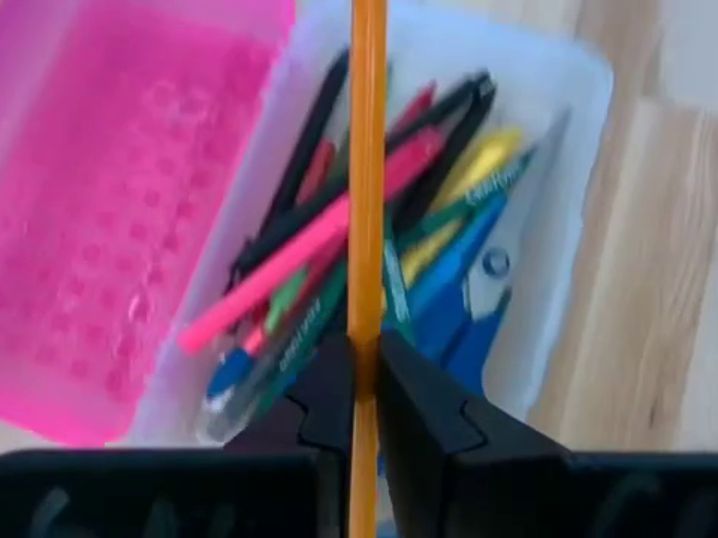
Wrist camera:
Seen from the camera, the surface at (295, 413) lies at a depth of 6.8cm.
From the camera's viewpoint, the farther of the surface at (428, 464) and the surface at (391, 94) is the surface at (391, 94).
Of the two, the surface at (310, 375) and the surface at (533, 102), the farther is the surface at (533, 102).
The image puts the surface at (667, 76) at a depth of 23.9cm.
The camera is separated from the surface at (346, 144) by 21.9cm.
